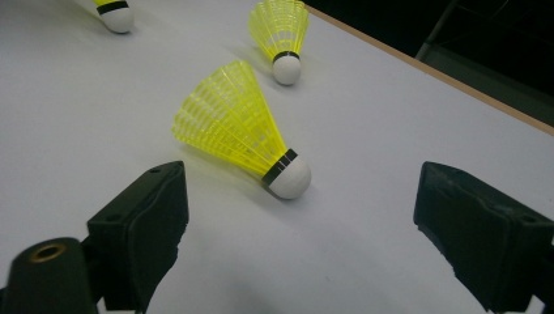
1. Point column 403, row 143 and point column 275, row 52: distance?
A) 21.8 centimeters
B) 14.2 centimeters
B
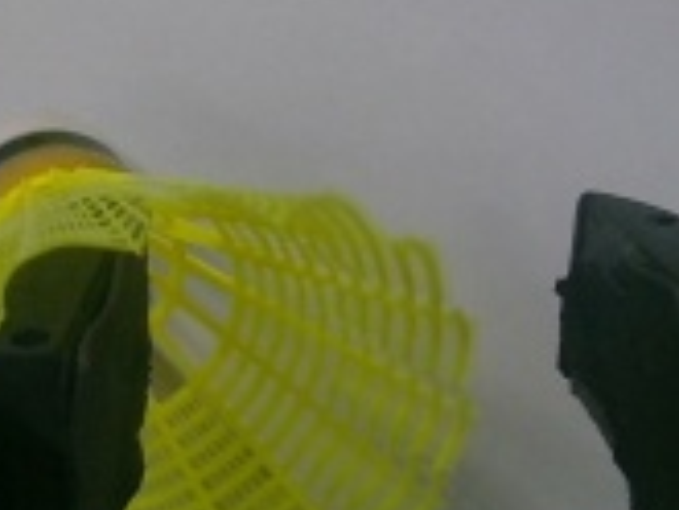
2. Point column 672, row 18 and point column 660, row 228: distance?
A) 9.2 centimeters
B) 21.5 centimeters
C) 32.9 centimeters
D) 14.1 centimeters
A
